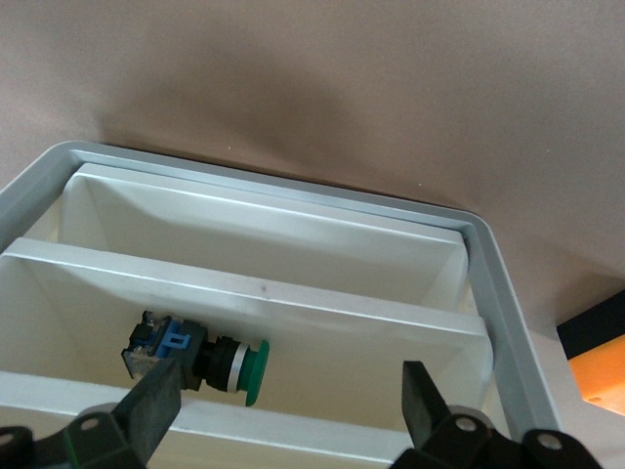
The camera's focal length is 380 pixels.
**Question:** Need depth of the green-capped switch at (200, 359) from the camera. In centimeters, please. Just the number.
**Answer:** 21.5

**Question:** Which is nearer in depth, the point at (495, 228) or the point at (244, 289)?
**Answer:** point at (244, 289)

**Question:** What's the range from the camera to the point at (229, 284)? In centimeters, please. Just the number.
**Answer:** 19.3

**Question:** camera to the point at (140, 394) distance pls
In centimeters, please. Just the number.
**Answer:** 12.1

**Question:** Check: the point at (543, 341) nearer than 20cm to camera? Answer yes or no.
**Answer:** No.

